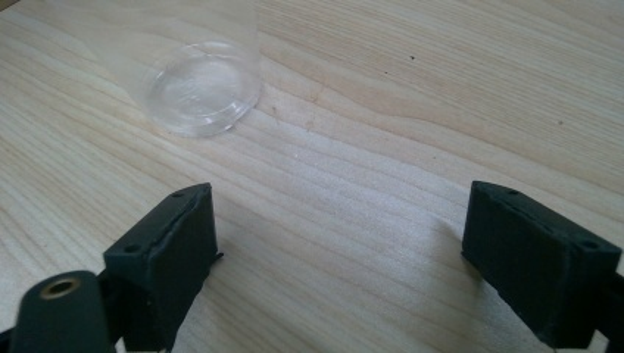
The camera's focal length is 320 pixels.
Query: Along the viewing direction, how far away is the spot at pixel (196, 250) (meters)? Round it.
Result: approximately 0.08 meters
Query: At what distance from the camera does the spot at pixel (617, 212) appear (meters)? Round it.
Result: approximately 0.11 meters
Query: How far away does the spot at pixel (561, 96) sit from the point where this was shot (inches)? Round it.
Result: approximately 5 inches
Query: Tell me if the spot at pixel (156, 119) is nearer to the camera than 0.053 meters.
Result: no
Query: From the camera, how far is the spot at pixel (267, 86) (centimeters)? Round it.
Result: approximately 14 centimeters
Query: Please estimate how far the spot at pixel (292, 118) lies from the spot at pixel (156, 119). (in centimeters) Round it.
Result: approximately 5 centimeters
